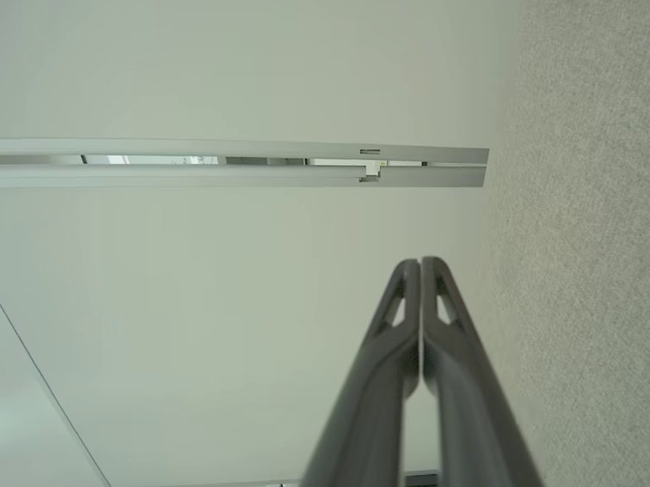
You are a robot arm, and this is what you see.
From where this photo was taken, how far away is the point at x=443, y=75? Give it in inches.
26
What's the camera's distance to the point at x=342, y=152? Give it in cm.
76
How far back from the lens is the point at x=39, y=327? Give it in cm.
104
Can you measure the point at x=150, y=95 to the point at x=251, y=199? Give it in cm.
23
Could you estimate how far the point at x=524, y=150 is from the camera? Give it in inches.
12
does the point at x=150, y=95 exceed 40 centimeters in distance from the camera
Yes
